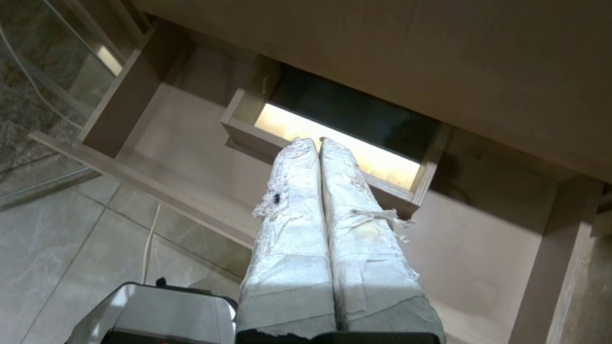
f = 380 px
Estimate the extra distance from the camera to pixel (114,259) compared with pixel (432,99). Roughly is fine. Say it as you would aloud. sixteen inches
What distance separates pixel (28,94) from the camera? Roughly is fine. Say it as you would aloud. forty-seven inches
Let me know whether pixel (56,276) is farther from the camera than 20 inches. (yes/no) yes
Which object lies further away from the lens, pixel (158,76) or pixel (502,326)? pixel (158,76)
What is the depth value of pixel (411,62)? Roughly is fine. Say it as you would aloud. twenty-two inches
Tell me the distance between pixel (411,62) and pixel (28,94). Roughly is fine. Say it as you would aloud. forty-nine inches
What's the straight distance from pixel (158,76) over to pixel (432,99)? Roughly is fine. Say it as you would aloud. twenty-five inches
